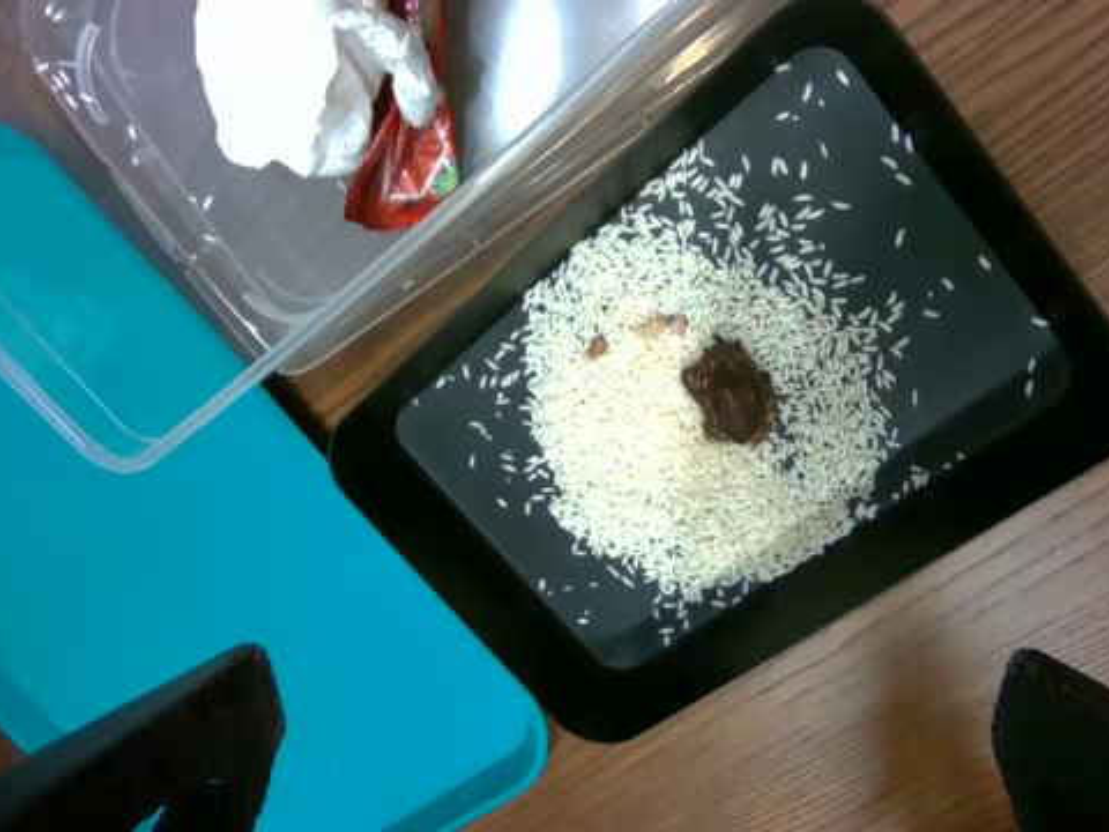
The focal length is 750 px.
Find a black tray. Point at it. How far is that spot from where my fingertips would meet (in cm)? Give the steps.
Where the fingertips would meet: at (631, 688), depth ≈ 9.5 cm
Black tray: at (1006, 437), depth ≈ 30.0 cm
Ahead = object depth - fingertip depth = 30.0 - 9.5 = 20.5 cm
Right of the fingertips ≈ 15.0 cm
Down from the fingertips ≈ -2.5 cm
Total distance = sqrt(ahead^2 + right^2 + down^2) = sqrt(20.5^2 + 15.0^2 + (-2.5)^2) = 25.5 cm
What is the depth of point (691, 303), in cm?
30.5
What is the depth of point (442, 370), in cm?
33.7
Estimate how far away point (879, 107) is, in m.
0.271
